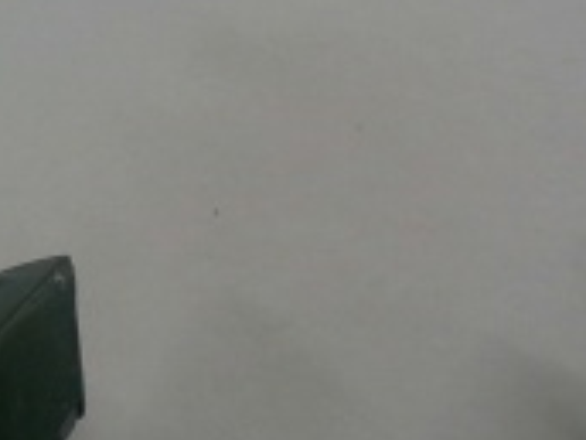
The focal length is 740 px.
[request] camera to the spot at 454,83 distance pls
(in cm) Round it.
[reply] 15 cm
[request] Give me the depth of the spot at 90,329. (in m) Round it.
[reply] 0.12 m
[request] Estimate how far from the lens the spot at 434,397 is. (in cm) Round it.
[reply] 12 cm
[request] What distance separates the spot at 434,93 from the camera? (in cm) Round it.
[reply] 15 cm
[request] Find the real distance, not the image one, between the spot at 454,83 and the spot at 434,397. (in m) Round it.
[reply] 0.07 m
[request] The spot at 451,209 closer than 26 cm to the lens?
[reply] Yes
